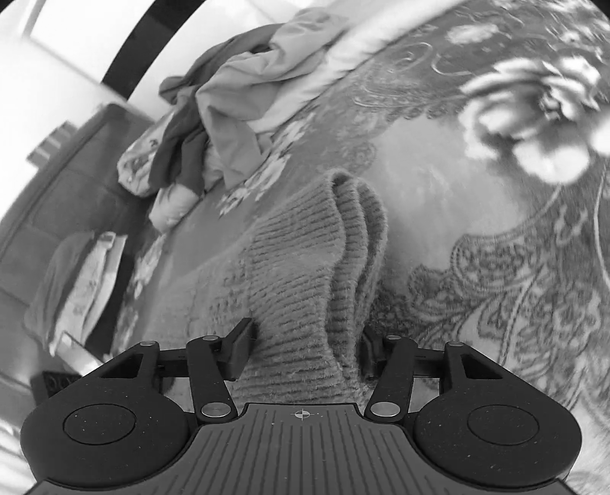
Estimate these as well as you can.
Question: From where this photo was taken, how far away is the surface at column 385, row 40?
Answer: ~34.1 cm

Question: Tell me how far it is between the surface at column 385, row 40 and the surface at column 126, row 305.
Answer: ~89.1 cm

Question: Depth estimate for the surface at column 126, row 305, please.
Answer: ~71.9 cm

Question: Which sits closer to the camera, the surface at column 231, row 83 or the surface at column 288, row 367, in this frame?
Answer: the surface at column 288, row 367

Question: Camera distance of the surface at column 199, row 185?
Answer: ~50.2 cm

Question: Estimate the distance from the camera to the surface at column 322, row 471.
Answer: ~4.0 cm

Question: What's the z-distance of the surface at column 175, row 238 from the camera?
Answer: ~61.6 cm

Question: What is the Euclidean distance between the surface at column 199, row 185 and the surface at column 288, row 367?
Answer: ~46.9 cm

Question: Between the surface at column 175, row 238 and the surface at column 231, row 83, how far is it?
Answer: ~37.3 cm

